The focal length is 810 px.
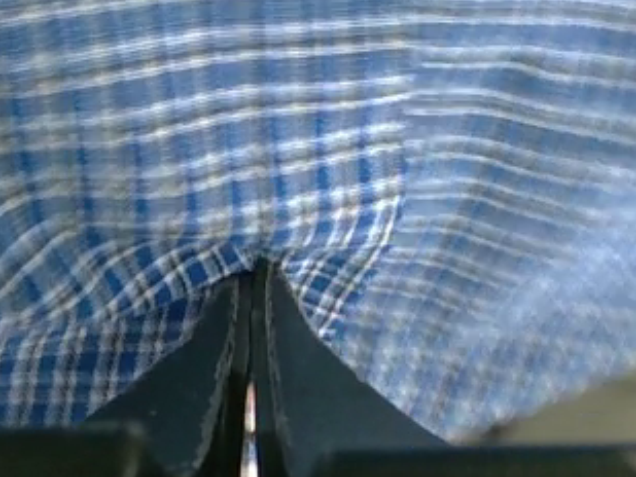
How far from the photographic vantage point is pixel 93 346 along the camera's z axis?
0.151m

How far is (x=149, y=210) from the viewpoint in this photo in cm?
14.3

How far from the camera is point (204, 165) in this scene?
0.142 metres

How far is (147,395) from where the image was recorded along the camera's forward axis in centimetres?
8.7

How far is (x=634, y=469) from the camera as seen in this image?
0.034 metres

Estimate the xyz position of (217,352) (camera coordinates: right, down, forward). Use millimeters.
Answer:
(-13, 14, 102)

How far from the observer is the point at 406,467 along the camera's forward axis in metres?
0.039

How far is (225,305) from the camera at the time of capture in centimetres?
12.0

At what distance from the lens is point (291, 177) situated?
0.482ft

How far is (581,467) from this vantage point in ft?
0.112
